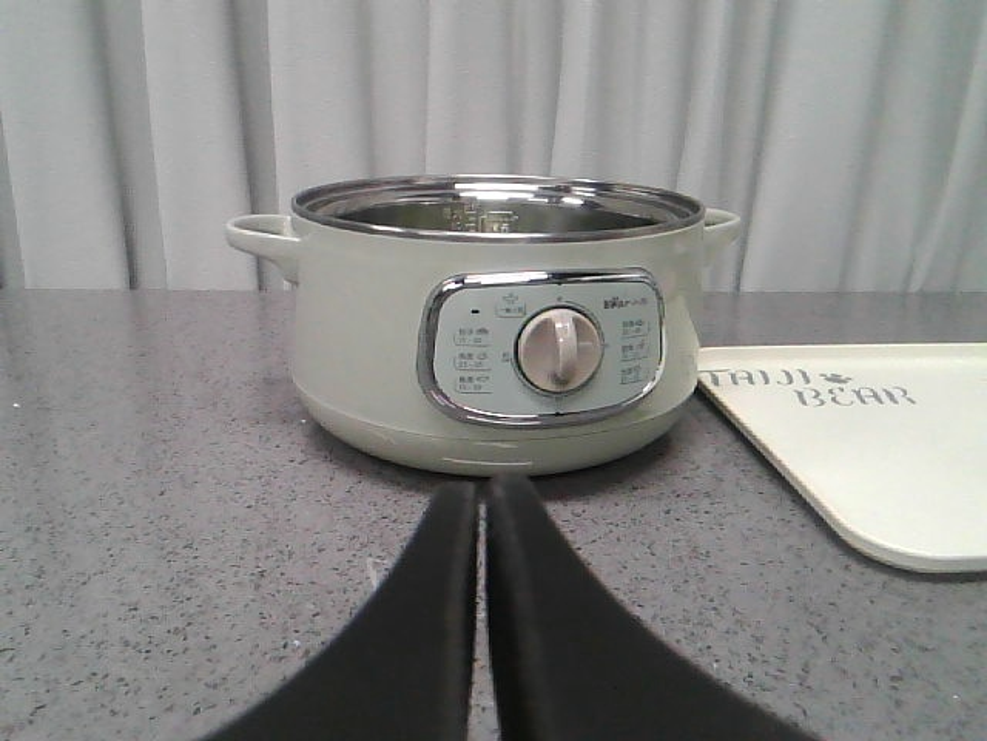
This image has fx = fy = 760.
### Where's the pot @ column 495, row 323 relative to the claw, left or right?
right

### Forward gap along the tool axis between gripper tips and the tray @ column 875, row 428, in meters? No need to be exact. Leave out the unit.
0.31

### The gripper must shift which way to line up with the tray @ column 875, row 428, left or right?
right

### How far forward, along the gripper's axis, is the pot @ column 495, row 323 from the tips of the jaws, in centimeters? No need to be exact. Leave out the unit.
22

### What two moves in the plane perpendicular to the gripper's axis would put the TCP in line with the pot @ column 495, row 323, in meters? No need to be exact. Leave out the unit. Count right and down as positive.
(0.01, 0.05)

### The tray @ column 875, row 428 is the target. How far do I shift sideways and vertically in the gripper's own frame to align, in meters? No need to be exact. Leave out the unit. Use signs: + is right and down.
(0.25, 0.15)

